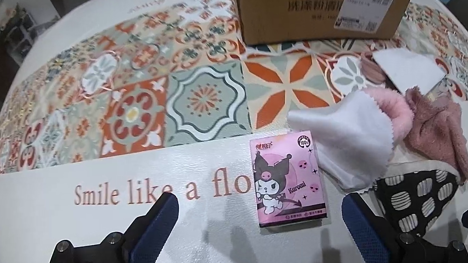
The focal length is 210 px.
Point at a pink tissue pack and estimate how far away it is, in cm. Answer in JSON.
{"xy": [286, 171], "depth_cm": 15.6}
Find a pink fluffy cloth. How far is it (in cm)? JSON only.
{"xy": [391, 102], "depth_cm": 16.0}
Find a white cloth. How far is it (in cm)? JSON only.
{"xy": [352, 135], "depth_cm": 14.7}
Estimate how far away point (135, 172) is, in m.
0.19
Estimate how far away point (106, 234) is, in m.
0.16
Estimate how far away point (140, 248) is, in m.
0.07
